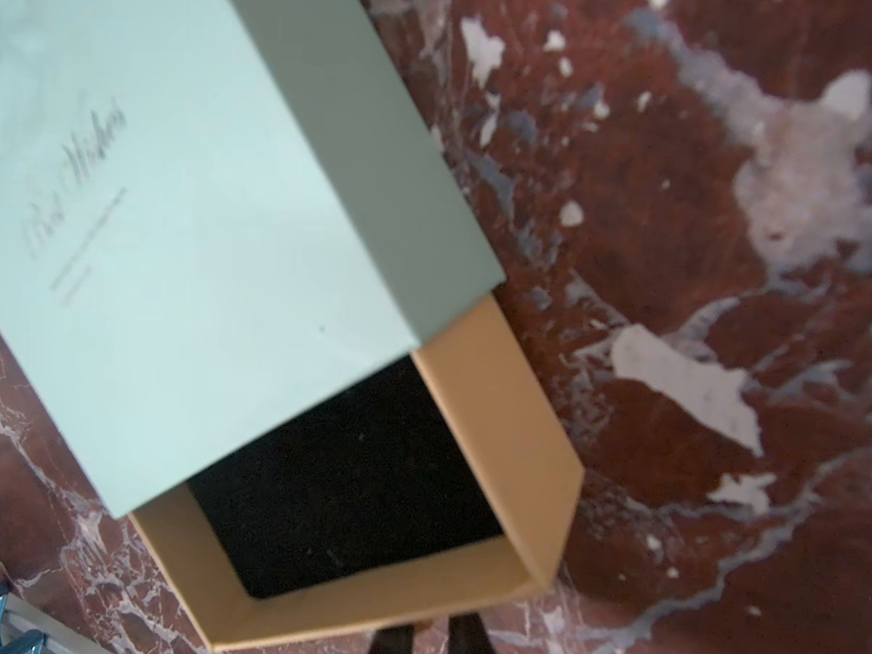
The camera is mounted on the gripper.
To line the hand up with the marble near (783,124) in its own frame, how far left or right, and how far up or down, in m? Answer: Right by 0.048 m and up by 0.082 m
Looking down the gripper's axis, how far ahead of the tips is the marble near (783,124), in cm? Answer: About 1.0 cm
